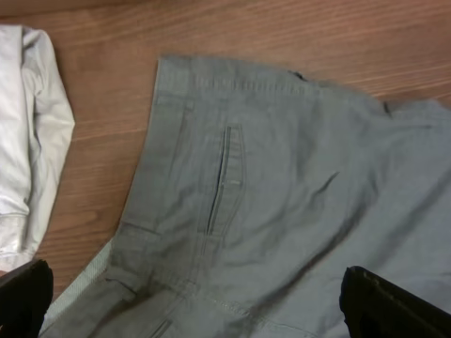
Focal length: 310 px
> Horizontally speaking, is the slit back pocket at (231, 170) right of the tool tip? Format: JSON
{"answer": true}
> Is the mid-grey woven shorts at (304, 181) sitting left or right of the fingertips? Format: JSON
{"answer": "right"}
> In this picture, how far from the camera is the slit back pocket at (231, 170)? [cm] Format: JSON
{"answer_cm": 37.1}
